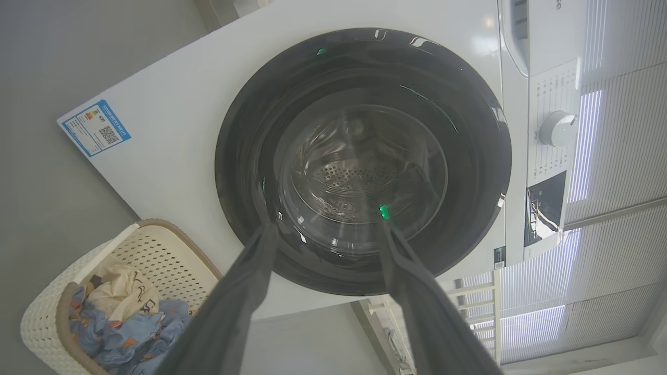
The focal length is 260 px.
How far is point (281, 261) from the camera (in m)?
0.50
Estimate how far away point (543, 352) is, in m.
2.52
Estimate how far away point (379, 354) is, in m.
2.08
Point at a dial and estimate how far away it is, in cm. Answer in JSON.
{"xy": [556, 128], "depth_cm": 37.7}
